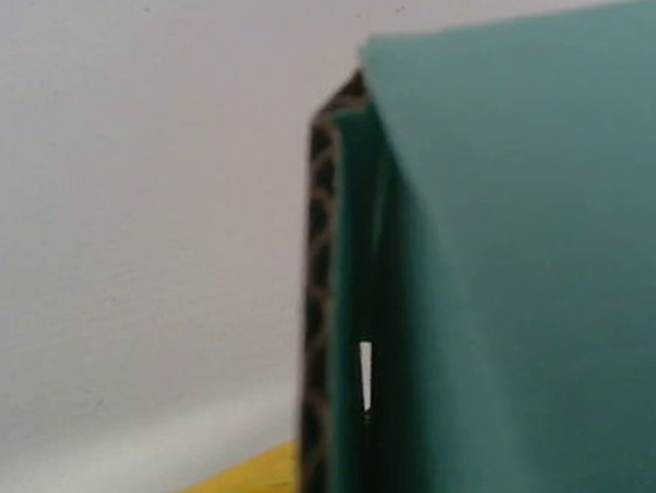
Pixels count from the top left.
Length of the straight line joining the spot at (68, 157) and the spot at (263, 421)? Use meters. Answer in JSON.
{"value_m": 0.101}
Depth of the spot at (129, 362) from the viewer? Use meters. Answer in JSON.
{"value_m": 0.174}
Please determine how far apart the spot at (254, 286) and the spot at (129, 362) are. Use meters. Answer in JSON.
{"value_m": 0.042}
Camera distance of the spot at (263, 421)? Use meters. Answer in JSON.
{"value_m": 0.175}
Estimate the distance from the camera to the spot at (96, 274). Use meters. Answer in JSON.
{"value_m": 0.179}
Range to the spot at (68, 157)? Use meters. Answer in JSON.
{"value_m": 0.188}
Please tell me the depth of the spot at (254, 286) as seen from the camera. Use meters. Answer in JSON.
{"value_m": 0.186}
Work out how far the spot at (50, 226) is from the camera's viewpoint. Use meters. Answer in JSON.
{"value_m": 0.181}
